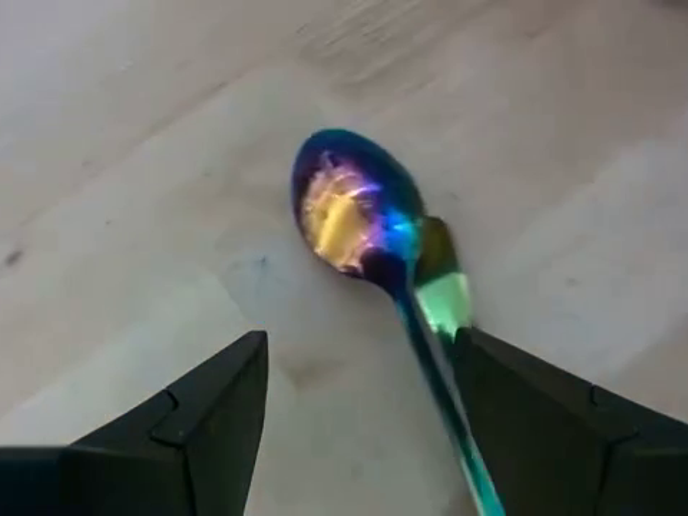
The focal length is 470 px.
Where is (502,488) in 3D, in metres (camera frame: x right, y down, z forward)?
(0.029, 0.042, 0.086)

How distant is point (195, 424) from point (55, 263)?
10.3cm

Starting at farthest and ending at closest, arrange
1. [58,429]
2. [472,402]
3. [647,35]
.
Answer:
[647,35]
[58,429]
[472,402]

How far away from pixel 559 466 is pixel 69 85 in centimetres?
16.8

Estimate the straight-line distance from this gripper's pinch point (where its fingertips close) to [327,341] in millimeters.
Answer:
26

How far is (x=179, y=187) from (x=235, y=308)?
0.04 metres

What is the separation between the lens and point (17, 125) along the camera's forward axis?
0.469 feet

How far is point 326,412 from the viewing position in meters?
0.13

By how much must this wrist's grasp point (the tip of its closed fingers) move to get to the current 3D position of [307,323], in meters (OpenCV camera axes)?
(-0.014, -0.001, 0.025)

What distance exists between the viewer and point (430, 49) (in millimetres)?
152

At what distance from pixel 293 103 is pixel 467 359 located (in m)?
0.10

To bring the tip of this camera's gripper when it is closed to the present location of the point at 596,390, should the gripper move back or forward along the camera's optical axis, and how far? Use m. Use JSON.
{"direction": "back", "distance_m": 0.036}

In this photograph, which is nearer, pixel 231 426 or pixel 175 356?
pixel 231 426

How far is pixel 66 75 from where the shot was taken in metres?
0.15

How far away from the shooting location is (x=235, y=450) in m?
0.08

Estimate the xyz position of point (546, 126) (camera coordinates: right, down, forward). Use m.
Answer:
(0.063, -0.041, 0.148)

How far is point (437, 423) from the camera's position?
0.432 feet

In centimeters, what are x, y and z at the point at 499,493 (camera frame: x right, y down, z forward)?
(2.9, 4.4, 8.8)

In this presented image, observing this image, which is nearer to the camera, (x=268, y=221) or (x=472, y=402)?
(x=472, y=402)

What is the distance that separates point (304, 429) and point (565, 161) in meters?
0.11

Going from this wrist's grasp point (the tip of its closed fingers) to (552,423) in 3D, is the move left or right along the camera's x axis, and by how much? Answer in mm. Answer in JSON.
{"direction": "right", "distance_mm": 28}

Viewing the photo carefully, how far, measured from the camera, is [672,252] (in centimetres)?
14.2

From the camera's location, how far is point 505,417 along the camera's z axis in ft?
0.28

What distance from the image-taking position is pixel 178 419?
63 millimetres

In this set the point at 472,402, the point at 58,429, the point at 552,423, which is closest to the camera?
the point at 552,423

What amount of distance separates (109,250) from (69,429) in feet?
0.17

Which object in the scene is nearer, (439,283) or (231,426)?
(231,426)
